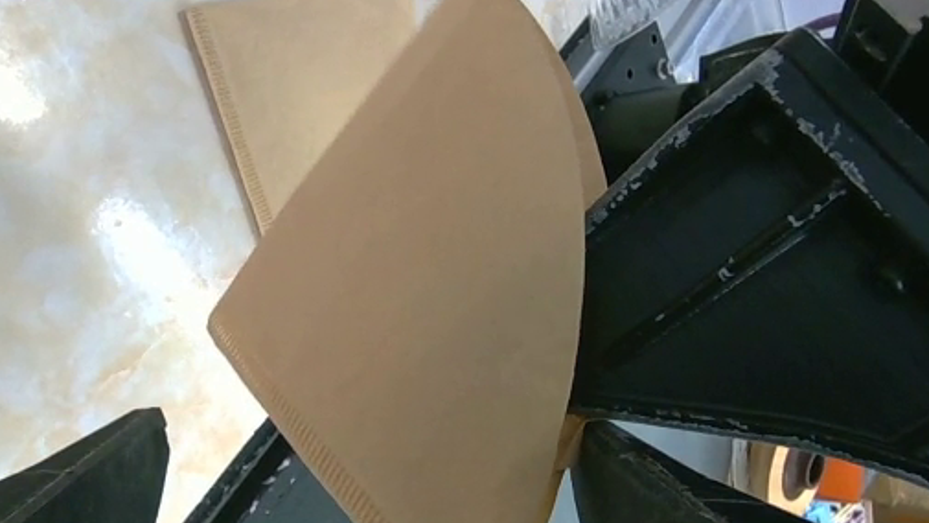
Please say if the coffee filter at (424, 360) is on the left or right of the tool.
Right.
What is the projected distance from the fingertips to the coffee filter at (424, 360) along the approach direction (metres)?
About 0.01 metres.
